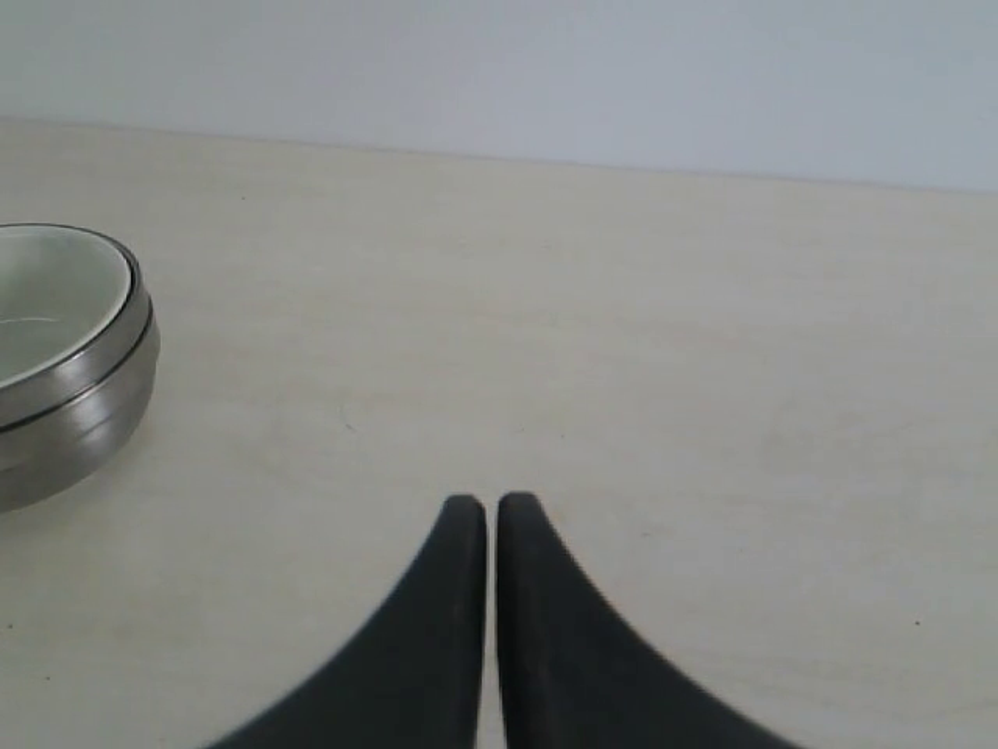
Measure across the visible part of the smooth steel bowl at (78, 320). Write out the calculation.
True size ≈ 11.4 cm
Edge pixels: (79, 230), (79, 479)
Size in pixels = 479 − 230 = 249 px
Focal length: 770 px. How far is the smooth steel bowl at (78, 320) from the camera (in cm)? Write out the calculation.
Depth = focal length × true size / size in pixels = 770 × 11.4 / 249 = 35.3 cm
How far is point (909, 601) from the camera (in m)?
0.315
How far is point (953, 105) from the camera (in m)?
0.594
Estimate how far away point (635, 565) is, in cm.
32.4
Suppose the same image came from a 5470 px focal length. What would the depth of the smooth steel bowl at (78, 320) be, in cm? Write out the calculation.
Depth = focal length × true size / size in pixels = 5470 × 11.4 / 249 = 250.4 cm
